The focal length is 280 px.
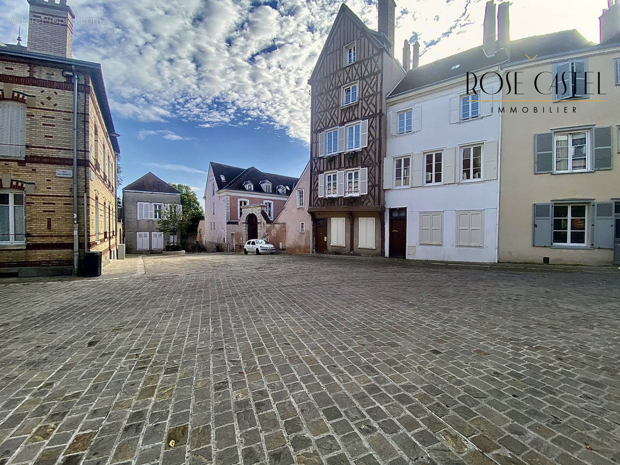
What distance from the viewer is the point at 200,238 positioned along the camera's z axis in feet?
131

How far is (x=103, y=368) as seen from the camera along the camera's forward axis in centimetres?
317

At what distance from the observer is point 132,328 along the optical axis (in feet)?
14.7

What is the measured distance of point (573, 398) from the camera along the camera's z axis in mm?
2547

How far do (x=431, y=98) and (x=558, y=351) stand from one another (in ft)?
49.3

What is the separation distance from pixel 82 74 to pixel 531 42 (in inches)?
818

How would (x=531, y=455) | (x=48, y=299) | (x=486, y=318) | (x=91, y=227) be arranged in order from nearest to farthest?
(x=531, y=455) < (x=486, y=318) < (x=48, y=299) < (x=91, y=227)

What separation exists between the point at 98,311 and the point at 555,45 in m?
20.2

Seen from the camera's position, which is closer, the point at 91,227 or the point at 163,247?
the point at 91,227

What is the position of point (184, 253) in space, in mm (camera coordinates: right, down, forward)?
(-12957, 2125, 28547)

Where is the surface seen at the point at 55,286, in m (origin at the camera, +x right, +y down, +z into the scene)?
(-7.42, 1.57, 8.09)

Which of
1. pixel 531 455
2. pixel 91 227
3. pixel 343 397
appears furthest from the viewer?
pixel 91 227

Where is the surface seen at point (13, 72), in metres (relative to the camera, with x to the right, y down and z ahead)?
(-9.92, -5.33, 9.27)

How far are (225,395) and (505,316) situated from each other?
192 inches

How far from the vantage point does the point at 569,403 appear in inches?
97.7

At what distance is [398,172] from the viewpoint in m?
16.4

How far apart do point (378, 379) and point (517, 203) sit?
44.4ft

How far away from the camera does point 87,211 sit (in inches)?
401

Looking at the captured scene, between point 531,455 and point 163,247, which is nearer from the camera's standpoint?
point 531,455

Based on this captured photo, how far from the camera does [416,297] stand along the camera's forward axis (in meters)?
6.47

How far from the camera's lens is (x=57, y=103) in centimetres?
980

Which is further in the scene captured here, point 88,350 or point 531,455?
point 88,350

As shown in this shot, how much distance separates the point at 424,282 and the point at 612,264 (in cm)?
872
